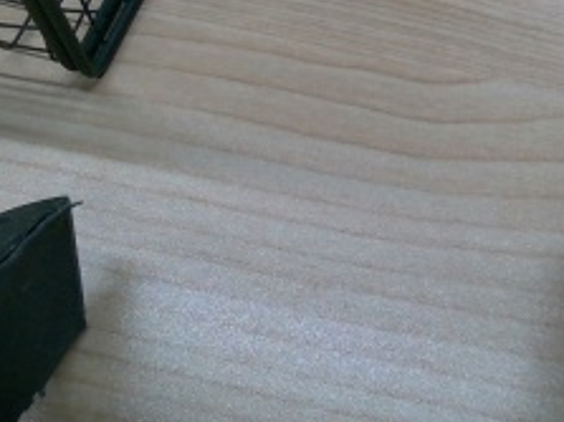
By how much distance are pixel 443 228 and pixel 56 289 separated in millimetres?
67

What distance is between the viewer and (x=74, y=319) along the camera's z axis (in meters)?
0.085

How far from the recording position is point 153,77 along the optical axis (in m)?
0.119

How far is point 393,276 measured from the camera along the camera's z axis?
9.9cm

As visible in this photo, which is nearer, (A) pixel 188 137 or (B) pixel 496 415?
(B) pixel 496 415

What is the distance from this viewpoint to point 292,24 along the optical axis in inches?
4.86

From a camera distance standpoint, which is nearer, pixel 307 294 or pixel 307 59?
pixel 307 294

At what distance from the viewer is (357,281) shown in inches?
3.90

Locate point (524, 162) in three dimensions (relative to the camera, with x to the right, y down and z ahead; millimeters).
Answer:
(48, -10, 107)

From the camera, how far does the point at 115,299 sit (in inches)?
3.91

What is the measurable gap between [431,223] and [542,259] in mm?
21

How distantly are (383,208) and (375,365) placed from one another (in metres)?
0.029

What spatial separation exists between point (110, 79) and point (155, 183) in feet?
0.092

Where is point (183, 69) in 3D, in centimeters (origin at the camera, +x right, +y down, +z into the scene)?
(-2.1, -3.1, 11.9)

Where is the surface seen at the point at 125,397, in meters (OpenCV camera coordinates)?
(-0.026, 0.031, 0.093)

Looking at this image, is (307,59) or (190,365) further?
(307,59)

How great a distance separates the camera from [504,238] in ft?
0.332

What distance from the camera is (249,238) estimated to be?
0.338 ft

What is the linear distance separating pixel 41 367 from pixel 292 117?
0.215ft

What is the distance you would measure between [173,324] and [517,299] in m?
0.060

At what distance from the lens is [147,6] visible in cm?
12.7
